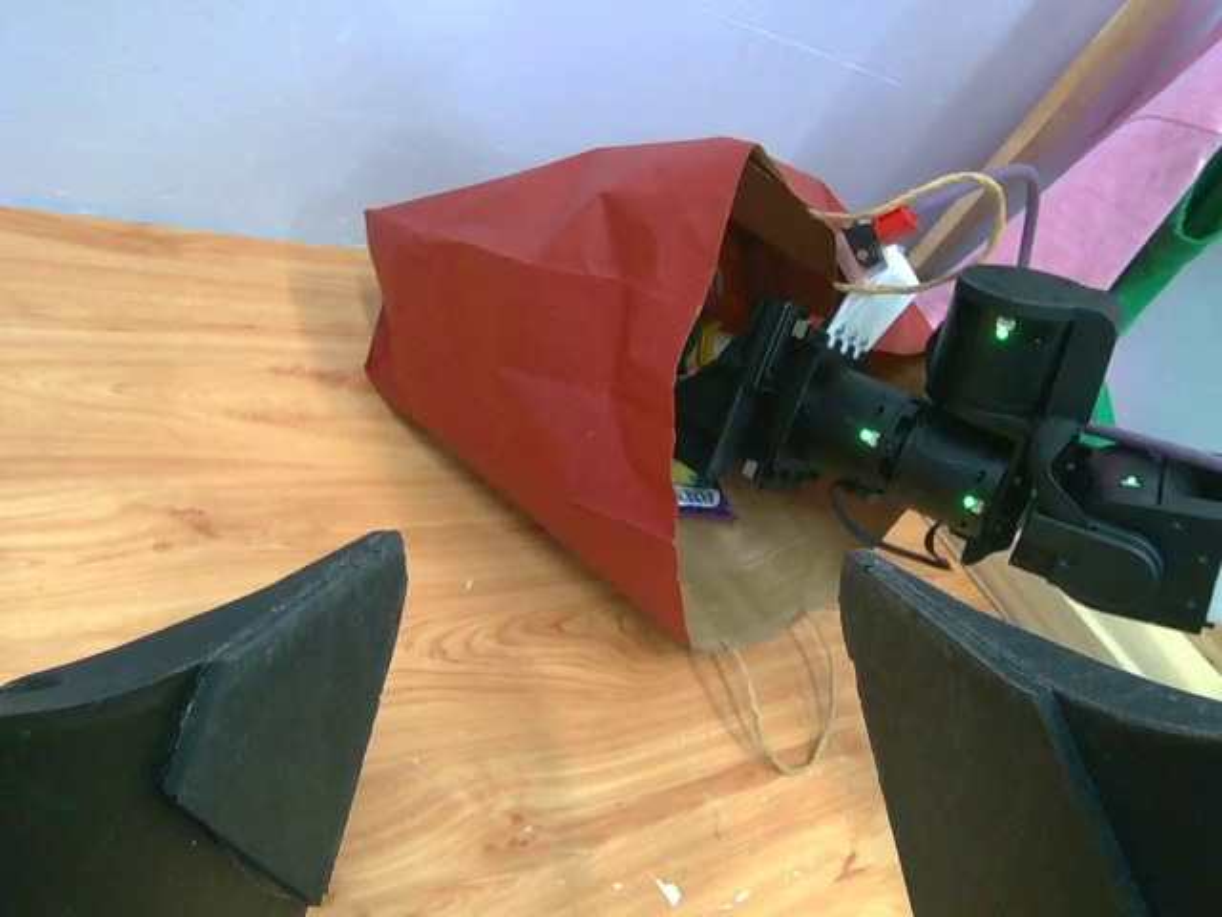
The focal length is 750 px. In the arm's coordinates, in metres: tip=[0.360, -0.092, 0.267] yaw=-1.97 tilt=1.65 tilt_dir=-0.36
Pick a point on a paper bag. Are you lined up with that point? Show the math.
Paper bag: pixel (545, 291)
Where the gripper would land if it went straight down: (390, 891)
Gap right in the picture ≈ -0.011 m (measured in the arm's xy plane; from this camera angle, the point appears right of the landing spot)
Gap up in the picture ≈ 0.206 m
Picture right, in the arm's axes = (cos(yaw), sin(yaw)) = (cos(-1.97), sin(-1.97)) = (-0.389, -0.921)
Picture up, in the arm's axes = (-sin(yaw), cos(yaw)) = (0.921, -0.389)
Move = gap right * picture right + gap up * picture up = -0.011 * (-0.389, -0.921) + 0.206 * (0.921, -0.389) = (0.194, -0.070) m
New position = tip + move = (0.360, -0.092) + (0.194, -0.070) = (0.554, -0.162) m
Length of the move = sqrt(0.194^2 + (-0.070)^2) = 0.206 m
Lined up (within 0.02 m)? 0.206 >= 0.02, so no
